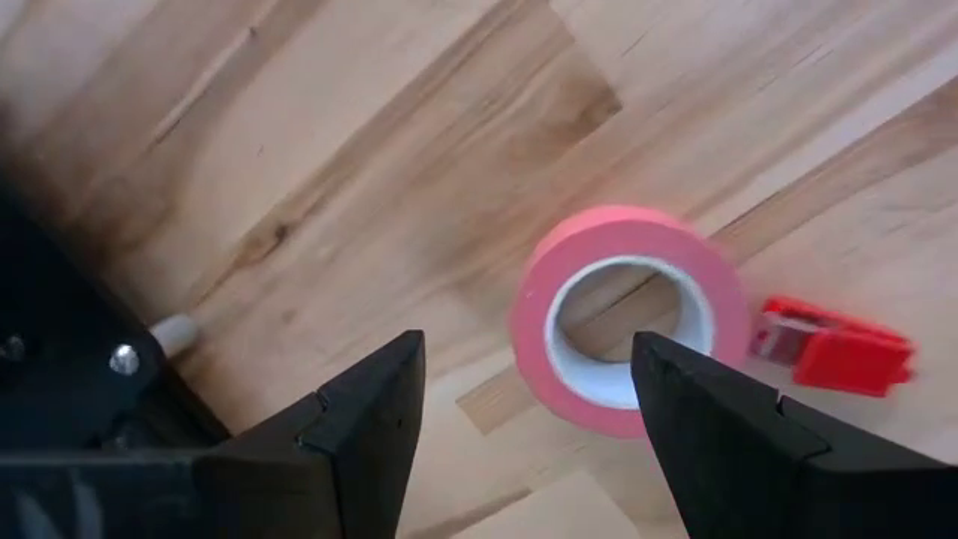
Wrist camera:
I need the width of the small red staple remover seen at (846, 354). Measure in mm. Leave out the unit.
22
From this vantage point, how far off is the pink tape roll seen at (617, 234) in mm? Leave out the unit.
123
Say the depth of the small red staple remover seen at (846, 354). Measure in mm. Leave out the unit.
134
